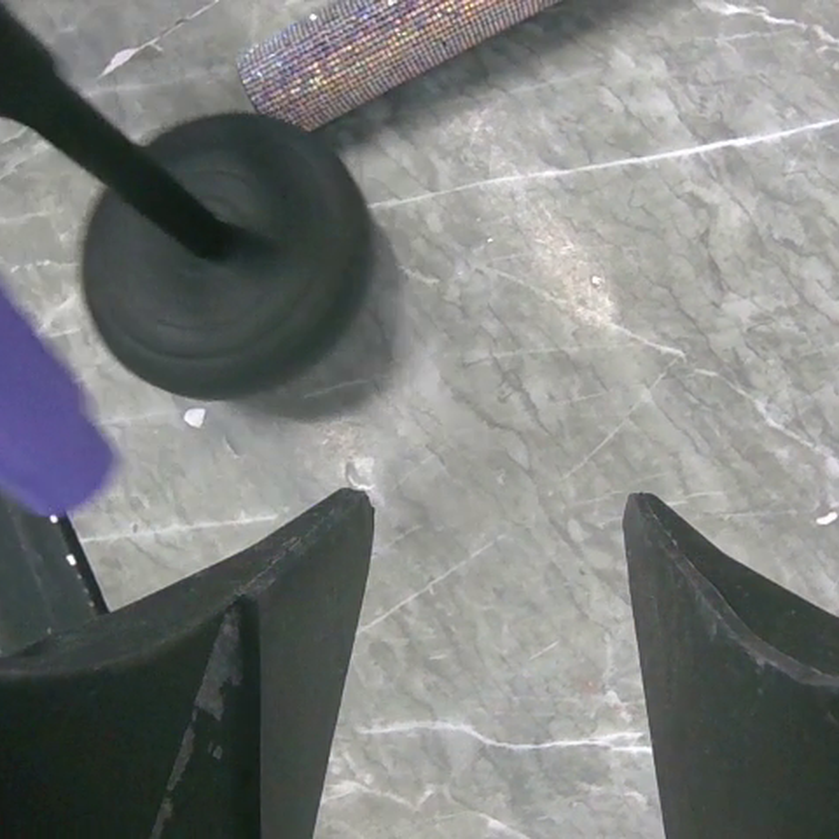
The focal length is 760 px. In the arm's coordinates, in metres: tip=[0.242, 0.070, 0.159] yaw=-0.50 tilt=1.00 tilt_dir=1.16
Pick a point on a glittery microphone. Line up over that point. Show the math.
Glittery microphone: at (366, 44)
Spot straight below the gripper: (565, 512)
Gap right in the picture ≈ -0.074 m
Gap up in the picture ≈ 0.184 m
Picture right, in the arm's axes = (cos(yaw), sin(yaw)) = (cos(-0.50), sin(-0.50)) = (0.878, -0.479)
Picture up, in the arm's axes = (-sin(yaw), cos(yaw)) = (0.479, 0.878)
Move = gap right * picture right + gap up * picture up = -0.074 * (0.878, -0.479) + 0.184 * (0.479, 0.878) = (0.023, 0.197) m
Target = tip + move = (0.242, 0.070) + (0.023, 0.197) = (0.265, 0.267) m
Distance to move = sqrt(0.023^2 + 0.197^2) = 0.198 m
Lined up before moving (within 0.02 m)? 0.198 >= 0.02, so no
